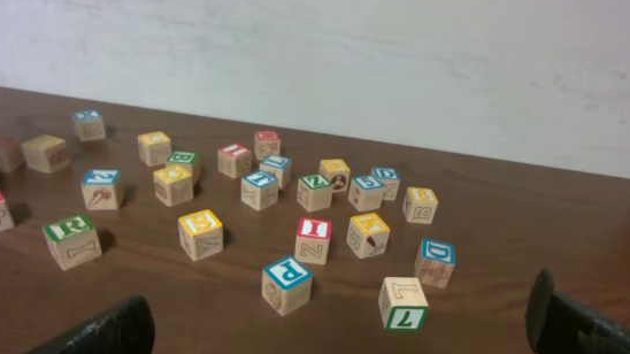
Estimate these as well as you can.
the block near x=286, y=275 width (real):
42 mm
